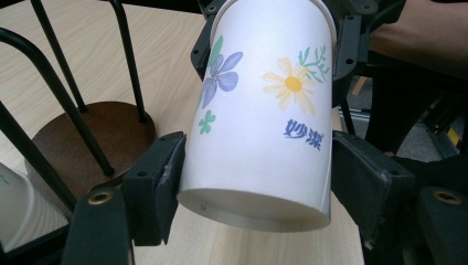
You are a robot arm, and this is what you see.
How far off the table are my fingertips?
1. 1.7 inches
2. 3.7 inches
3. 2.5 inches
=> 2
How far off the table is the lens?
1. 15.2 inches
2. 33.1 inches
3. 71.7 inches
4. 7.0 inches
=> 4
